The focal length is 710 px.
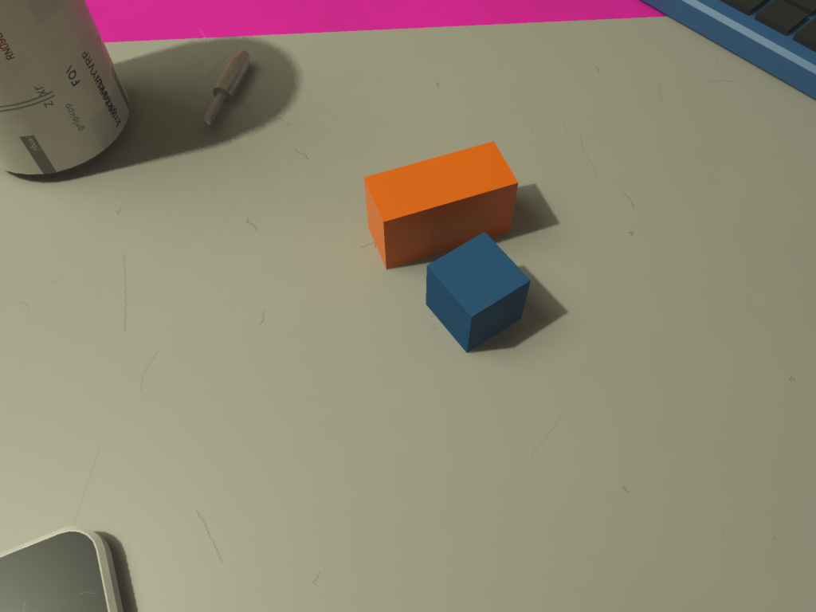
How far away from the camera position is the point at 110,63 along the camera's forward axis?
0.926 ft

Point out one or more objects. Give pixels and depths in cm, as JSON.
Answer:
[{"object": "block", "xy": [476, 291], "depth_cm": 22.8}]

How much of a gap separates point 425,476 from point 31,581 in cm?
11.5

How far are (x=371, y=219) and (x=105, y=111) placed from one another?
0.383 ft

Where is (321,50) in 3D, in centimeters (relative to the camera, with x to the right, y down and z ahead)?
(-4.0, -11.8, 32.7)

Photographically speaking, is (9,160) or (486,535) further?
(9,160)

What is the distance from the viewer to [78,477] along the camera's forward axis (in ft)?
0.729

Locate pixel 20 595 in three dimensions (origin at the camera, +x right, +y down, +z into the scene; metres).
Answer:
(-0.107, 0.080, 0.196)

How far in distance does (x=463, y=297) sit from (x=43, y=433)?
143 mm

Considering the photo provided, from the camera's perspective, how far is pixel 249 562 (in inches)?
8.20

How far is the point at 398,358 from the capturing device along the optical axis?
0.243 meters

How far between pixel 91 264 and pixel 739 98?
0.276 m

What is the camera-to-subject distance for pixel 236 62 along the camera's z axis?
311 mm

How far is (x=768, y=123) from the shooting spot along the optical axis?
30.0 centimetres

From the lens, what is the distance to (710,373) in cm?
23.9

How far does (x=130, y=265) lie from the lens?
0.265 meters

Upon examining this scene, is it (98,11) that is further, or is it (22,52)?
(98,11)

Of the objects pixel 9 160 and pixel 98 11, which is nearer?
pixel 9 160
